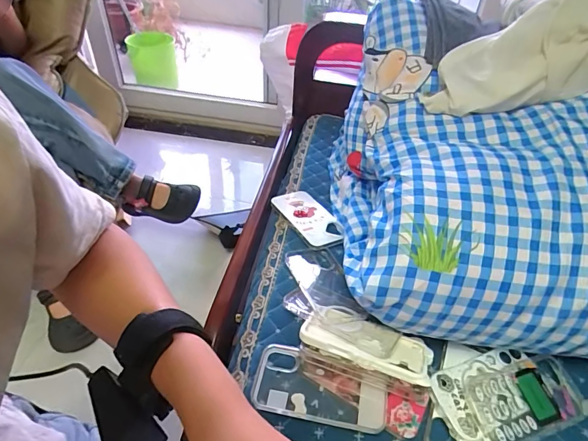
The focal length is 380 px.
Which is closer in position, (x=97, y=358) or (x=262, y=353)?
(x=262, y=353)

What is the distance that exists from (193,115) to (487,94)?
137.6cm

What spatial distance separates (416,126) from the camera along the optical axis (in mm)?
524

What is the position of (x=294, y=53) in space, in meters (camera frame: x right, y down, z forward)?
(0.002, -0.450, 1.033)

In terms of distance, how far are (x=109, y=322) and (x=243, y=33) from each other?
2408 millimetres

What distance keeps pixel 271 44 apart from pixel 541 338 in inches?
39.94

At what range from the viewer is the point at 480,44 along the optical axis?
0.527 metres

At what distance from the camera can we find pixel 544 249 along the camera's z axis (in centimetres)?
38.9

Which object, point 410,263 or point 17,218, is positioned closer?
point 17,218

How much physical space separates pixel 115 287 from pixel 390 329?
0.333 metres

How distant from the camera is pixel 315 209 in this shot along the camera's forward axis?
651 mm

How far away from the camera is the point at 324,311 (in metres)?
0.502

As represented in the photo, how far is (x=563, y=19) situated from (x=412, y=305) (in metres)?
0.437

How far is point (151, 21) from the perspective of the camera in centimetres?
208.5

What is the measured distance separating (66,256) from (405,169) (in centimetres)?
35.4

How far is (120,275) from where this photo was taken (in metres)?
0.295

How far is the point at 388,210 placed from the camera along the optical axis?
43.2cm

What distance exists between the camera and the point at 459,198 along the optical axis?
0.406 meters

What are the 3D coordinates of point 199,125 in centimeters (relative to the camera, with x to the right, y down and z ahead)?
(-40.8, -41.2, 169.2)

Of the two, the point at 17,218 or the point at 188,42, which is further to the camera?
the point at 188,42

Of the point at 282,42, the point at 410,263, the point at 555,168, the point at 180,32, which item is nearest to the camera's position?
the point at 410,263

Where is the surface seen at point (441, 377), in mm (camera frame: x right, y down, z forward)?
(170, 180, 434)

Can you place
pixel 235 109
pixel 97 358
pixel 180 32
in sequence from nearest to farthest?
pixel 97 358 < pixel 235 109 < pixel 180 32
